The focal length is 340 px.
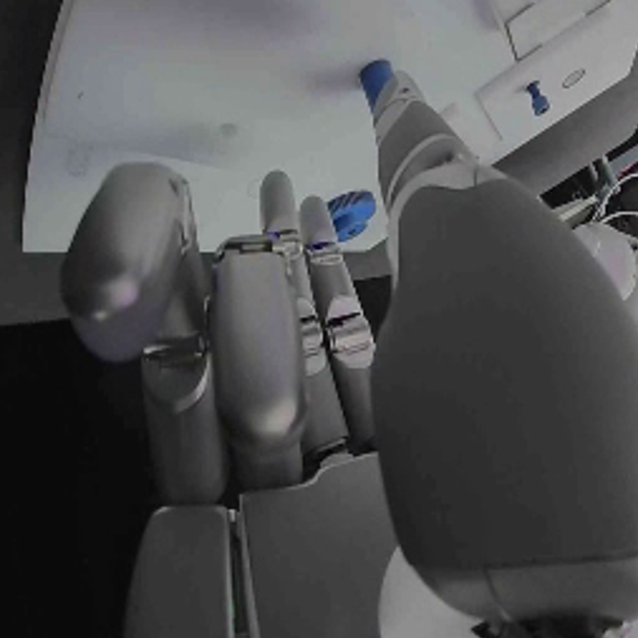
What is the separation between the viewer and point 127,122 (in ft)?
0.374

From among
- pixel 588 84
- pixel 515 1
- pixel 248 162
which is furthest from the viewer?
pixel 588 84

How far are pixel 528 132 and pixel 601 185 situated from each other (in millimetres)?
1289

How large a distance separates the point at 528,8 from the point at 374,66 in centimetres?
7.8

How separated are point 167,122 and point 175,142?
0.012 metres

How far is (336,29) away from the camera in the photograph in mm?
110

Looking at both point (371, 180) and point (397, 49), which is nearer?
point (397, 49)

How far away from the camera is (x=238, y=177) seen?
0.642ft

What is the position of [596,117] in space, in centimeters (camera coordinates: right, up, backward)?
(35.7, 20.8, -30.6)

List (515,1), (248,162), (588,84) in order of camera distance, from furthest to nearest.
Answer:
(588,84) > (248,162) > (515,1)

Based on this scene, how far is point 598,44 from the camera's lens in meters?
0.157

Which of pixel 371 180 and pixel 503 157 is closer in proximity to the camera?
pixel 371 180

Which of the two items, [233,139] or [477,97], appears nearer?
[233,139]

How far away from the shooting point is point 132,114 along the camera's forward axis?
0.112 m

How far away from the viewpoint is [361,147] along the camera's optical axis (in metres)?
0.206

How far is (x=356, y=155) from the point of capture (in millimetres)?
215

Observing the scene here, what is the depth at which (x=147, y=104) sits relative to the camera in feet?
0.364

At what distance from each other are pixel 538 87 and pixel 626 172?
1.376m

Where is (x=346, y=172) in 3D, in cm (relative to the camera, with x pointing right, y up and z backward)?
(1.8, 8.4, -23.6)

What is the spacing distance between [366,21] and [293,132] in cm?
6.3

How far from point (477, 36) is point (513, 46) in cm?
2.4

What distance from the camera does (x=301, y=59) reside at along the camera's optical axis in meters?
0.119

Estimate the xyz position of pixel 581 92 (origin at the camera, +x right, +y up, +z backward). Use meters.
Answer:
(0.245, 0.173, -0.224)
